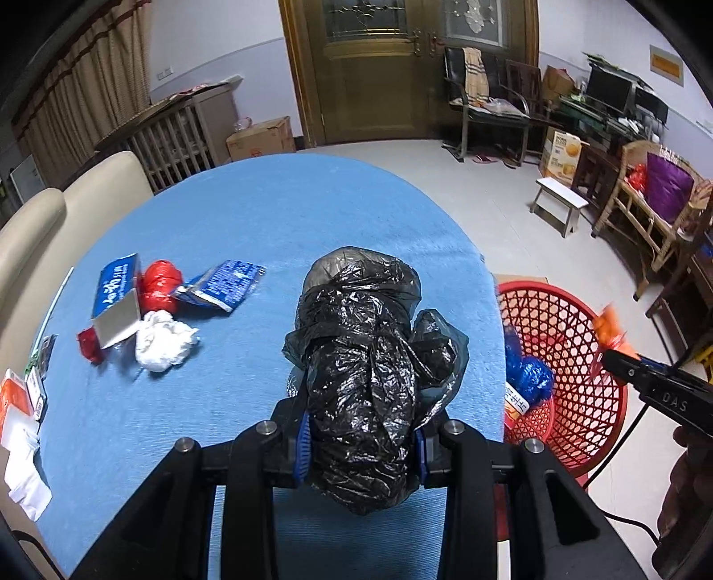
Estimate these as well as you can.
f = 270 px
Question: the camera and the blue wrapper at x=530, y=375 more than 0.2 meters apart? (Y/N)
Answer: Y

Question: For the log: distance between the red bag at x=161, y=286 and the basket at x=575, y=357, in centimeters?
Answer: Estimated: 52.2 centimeters.

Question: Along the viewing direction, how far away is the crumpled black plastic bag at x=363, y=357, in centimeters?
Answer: The crumpled black plastic bag at x=363, y=357 sits about 9.3 centimeters away.

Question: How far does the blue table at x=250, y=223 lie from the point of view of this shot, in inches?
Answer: It's about 13.9 inches away.

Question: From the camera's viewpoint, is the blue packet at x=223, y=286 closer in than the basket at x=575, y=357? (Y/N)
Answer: Y

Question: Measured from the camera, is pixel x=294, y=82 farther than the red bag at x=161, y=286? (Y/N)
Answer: Y

